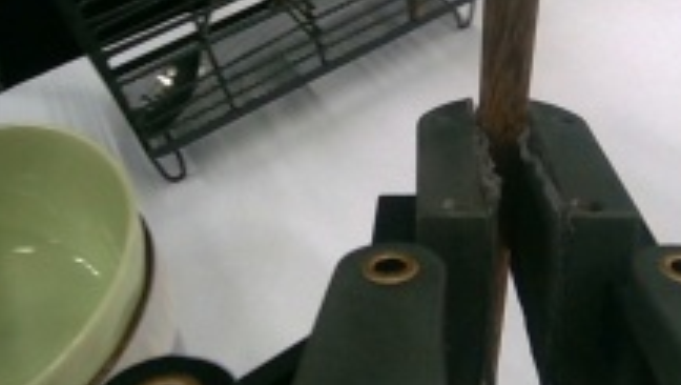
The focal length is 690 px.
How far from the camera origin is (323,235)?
0.327 meters

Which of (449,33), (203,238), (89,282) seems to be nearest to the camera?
(89,282)

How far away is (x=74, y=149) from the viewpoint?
10.60 inches

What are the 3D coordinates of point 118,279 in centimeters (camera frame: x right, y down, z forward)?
(-6.7, 2.6, 22.5)

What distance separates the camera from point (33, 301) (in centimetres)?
29.2

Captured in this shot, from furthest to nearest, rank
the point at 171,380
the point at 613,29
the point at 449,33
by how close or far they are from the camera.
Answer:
the point at 449,33, the point at 613,29, the point at 171,380

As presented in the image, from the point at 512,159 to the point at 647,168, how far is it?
0.843 ft

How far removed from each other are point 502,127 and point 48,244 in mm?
257

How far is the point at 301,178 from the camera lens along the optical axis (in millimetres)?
353

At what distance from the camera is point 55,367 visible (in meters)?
0.211

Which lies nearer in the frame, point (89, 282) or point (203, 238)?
point (89, 282)

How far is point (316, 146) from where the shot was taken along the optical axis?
1.195ft

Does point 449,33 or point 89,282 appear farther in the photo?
point 449,33

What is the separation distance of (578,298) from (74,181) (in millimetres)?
241

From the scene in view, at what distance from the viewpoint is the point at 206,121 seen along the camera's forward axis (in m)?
0.357

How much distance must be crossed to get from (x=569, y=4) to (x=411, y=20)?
10.3 centimetres

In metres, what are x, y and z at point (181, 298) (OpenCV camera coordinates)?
(-0.069, 0.046, 0.323)

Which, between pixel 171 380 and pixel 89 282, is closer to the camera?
pixel 171 380

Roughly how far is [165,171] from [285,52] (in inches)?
3.84

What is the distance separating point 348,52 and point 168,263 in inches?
6.04

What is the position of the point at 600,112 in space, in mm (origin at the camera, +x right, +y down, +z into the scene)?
(133, -41, 335)

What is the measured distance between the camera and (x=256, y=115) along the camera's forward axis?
0.392m

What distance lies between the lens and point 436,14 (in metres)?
0.374
